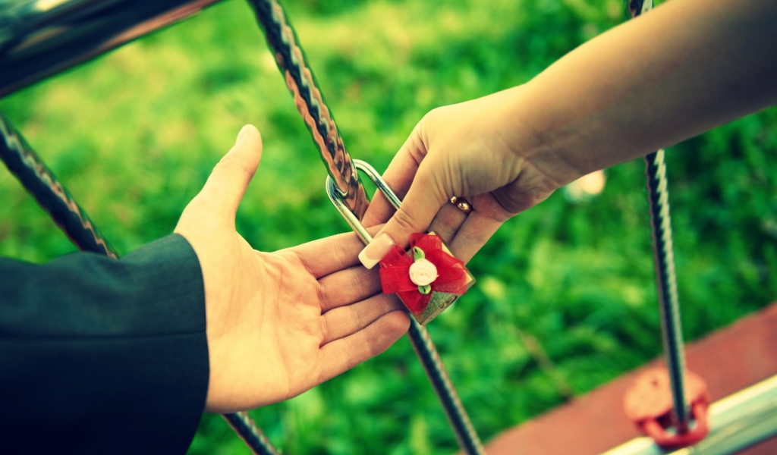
**Question:** Which of the spot at (70, 359) and the vertical metal rod seen at (666, 282) is the camera farther from? Tell me briefly.
**Answer:** The vertical metal rod seen at (666, 282).

**Question:** does the spot at (39, 54) sit further than 0.78 m away from the lens
Yes or no?
**Answer:** No

**Question:** What is the depth value of the spot at (492, 203)? Answer in a sentence.
**Answer:** That's 0.942 m.

**Question:** Report the depth value at the spot at (311, 290). Tell me briefly.
**Answer:** 0.920 m or so.

